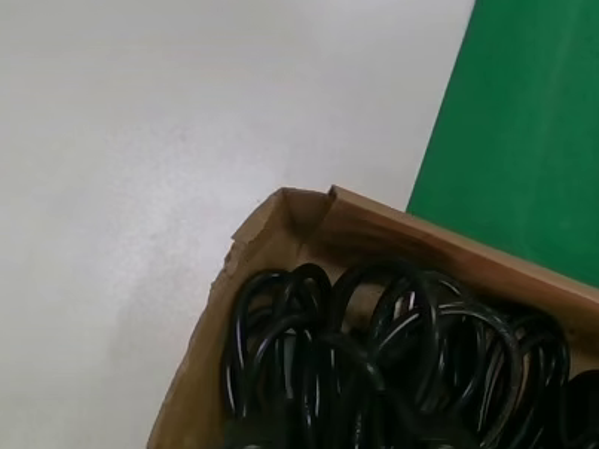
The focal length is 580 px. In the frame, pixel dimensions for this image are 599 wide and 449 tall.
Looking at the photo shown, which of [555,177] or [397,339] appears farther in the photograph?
[555,177]

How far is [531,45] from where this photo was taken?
344 mm

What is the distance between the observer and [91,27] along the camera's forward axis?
1.031 ft

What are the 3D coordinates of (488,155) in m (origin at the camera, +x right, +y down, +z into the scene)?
(0.105, -0.039, 0.323)

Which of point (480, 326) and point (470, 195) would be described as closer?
point (480, 326)

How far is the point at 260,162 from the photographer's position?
1.011 feet

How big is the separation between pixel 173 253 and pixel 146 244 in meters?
0.014

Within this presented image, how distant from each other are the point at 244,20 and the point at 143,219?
0.131 metres

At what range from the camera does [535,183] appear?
32.1 cm

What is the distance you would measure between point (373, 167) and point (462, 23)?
11.9 centimetres

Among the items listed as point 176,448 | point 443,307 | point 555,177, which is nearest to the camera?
point 176,448

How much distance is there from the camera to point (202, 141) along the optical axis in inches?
12.05

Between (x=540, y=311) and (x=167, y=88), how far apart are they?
0.726 feet

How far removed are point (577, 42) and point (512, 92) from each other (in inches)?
2.53

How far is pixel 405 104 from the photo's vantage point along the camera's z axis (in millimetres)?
333

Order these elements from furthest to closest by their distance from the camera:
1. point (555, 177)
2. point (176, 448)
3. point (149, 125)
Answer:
point (555, 177) > point (149, 125) > point (176, 448)

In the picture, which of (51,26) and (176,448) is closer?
(176,448)

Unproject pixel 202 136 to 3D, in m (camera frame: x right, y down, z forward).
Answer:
(-0.051, -0.047, 0.307)

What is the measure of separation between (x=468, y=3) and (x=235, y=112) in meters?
0.170

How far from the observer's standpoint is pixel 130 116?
30.4 cm

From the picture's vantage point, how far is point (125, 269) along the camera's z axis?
281 millimetres

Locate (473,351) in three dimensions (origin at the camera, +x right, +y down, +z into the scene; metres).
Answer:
(0.078, 0.057, 0.263)

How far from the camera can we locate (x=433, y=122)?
1.094 ft
